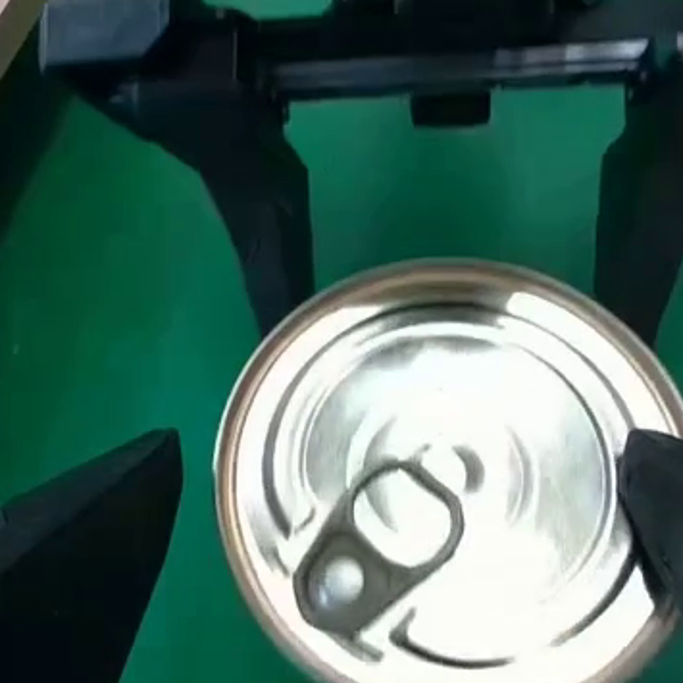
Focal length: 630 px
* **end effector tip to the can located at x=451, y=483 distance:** 0.008 metres.
